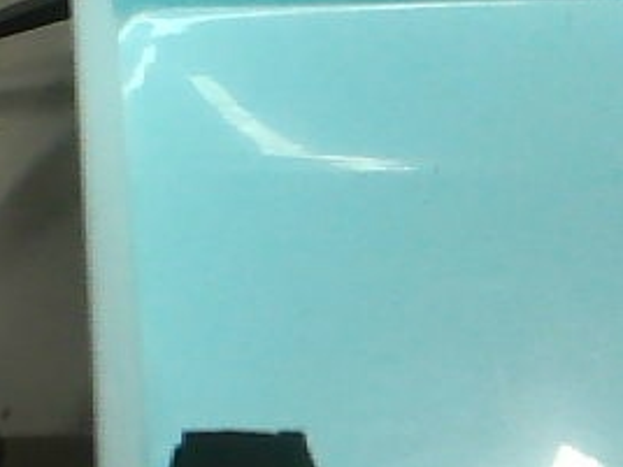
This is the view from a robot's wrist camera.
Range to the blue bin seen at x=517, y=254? approx. 0.224 metres
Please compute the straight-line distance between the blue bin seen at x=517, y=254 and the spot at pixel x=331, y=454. approx. 0.051 metres
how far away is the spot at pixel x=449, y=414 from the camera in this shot approx. 0.218 metres
